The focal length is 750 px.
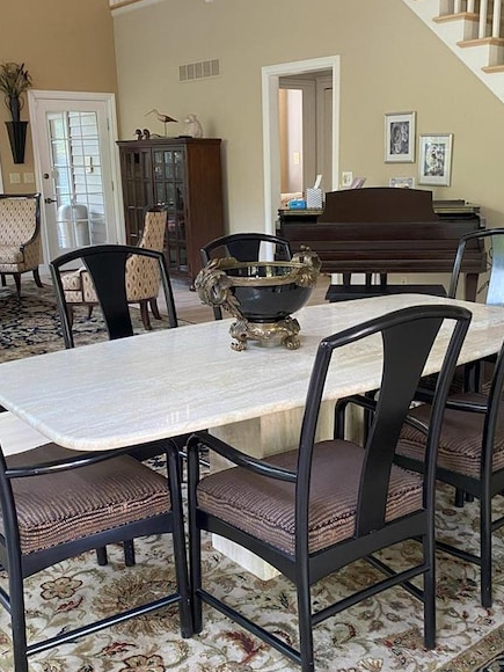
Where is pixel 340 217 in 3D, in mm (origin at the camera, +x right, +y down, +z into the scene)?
(615, -826, 5241)

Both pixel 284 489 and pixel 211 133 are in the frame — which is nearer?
pixel 284 489

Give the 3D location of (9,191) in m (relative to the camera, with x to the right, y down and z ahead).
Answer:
(-2.73, -1.62, 8.64)

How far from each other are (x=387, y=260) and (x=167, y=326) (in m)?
1.85

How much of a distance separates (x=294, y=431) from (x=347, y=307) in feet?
2.48

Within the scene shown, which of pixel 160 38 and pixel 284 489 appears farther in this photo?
pixel 160 38

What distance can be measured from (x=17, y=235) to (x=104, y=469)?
5826 millimetres

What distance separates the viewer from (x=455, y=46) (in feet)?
17.8

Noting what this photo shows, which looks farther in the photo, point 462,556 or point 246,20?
point 246,20

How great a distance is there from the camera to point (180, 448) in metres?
2.11

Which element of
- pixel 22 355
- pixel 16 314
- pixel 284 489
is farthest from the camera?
pixel 16 314

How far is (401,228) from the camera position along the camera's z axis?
5.04m

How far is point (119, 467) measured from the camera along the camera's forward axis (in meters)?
2.12

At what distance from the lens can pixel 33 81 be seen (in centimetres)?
858

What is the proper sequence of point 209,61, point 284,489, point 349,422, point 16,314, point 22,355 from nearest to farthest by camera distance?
point 284,489 < point 349,422 < point 22,355 < point 16,314 < point 209,61

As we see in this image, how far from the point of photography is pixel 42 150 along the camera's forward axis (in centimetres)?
879

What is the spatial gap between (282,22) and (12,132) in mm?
3402

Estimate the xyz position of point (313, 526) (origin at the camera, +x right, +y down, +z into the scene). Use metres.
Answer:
(0.15, 0.46, 1.79)

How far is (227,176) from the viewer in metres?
7.89

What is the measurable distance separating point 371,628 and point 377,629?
2 cm

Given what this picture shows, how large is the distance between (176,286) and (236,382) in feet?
19.7

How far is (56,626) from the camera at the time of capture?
220cm

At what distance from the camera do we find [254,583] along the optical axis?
237 cm
